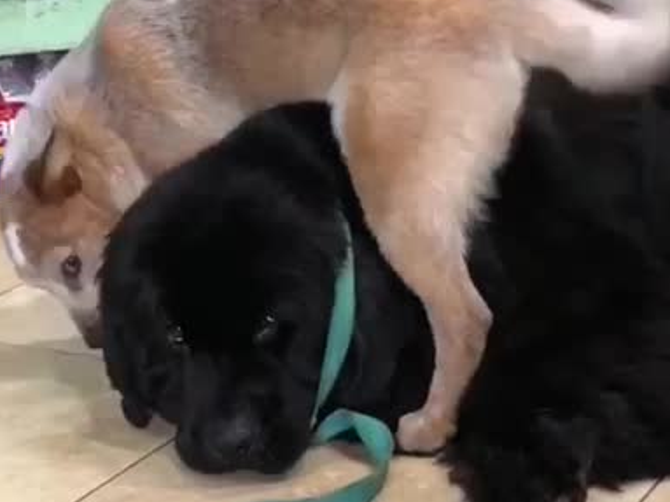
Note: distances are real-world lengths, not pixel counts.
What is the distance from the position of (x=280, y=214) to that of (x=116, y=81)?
41 cm

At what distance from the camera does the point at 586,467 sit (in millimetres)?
1381

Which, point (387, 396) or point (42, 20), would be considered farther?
point (42, 20)

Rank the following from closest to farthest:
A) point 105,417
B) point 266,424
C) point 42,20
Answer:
point 266,424
point 105,417
point 42,20

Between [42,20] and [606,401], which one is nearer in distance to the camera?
[606,401]

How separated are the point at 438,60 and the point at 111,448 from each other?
0.54 meters

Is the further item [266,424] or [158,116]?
[158,116]

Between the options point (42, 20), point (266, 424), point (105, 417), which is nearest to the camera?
point (266, 424)

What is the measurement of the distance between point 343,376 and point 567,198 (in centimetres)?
30

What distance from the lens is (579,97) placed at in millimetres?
1642

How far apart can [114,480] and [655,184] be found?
680 millimetres

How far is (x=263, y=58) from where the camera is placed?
163 centimetres

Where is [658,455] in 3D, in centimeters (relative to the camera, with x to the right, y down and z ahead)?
(31, 20, 144)

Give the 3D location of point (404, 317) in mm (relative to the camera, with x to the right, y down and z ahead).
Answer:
(70, 67, 1507)

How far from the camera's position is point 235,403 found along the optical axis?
1409mm

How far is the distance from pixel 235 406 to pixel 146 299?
0.14m

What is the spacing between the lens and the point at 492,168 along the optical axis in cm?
150

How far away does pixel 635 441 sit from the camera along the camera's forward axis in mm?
1437

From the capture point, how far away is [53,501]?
1.48 meters

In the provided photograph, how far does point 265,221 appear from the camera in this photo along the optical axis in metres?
1.43

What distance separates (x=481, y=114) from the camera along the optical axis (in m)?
1.47

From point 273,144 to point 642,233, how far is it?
0.43 metres

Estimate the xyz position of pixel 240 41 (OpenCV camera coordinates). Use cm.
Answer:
(-10, -23, 164)
